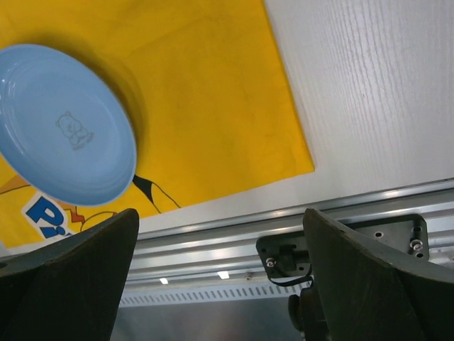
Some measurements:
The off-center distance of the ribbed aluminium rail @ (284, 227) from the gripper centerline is 3.0 inches to the right.
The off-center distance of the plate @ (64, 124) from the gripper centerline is 7.8 inches to the left.
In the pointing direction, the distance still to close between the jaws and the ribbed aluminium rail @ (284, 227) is 3.7 inches.
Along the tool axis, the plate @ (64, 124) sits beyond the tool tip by 7.3 inches.
